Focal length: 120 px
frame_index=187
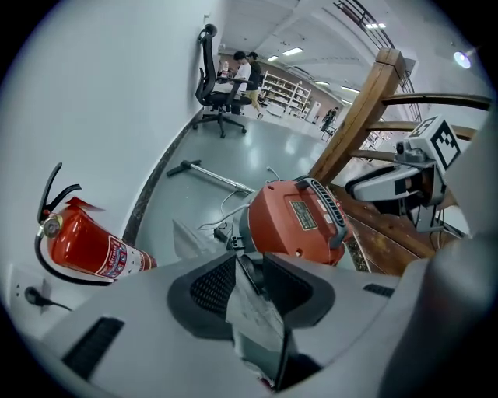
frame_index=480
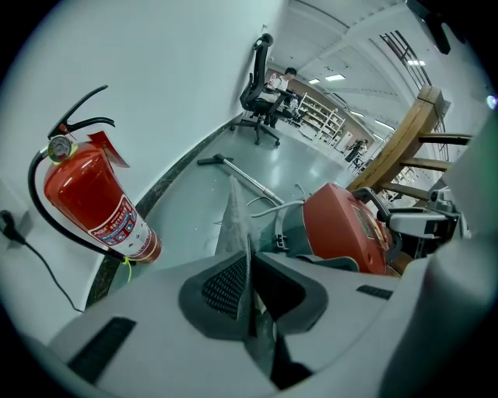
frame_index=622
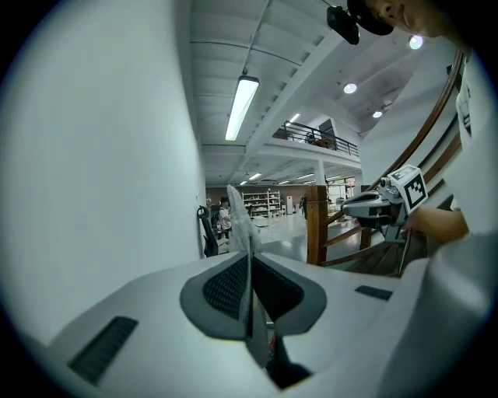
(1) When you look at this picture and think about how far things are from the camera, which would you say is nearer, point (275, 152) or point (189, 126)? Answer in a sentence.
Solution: That would be point (189, 126).
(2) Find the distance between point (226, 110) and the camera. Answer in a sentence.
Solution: The camera is 1.551 meters from point (226, 110).
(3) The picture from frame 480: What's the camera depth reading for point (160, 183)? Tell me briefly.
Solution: Somewhere near 0.465 meters.
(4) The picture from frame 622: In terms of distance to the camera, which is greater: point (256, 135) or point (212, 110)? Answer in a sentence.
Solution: Point (256, 135) sits farther back.
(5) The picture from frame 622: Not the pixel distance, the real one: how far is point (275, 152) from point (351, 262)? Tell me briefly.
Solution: Just about 2.986 meters.
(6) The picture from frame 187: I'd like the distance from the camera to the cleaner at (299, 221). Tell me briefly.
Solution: Around 0.186 meters.
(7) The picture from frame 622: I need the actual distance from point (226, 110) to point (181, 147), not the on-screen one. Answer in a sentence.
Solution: They're about 1.147 meters apart.
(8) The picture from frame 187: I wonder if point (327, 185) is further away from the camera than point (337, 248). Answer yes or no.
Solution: yes
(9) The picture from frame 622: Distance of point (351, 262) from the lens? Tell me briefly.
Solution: Depth: 1.494 meters.
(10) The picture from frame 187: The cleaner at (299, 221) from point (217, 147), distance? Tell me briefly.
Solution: Roughly 1.131 meters.
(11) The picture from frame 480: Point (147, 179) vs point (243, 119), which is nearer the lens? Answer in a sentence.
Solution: That would be point (147, 179).
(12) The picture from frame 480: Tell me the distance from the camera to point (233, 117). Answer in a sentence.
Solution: That's 1.424 meters.
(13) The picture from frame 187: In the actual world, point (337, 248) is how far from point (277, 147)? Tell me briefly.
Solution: Somewhere around 1.557 meters.
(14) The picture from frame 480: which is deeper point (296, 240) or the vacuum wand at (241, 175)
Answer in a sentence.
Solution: The vacuum wand at (241, 175) is further.
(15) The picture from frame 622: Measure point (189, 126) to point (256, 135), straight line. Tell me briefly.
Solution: Approximately 1.409 meters.
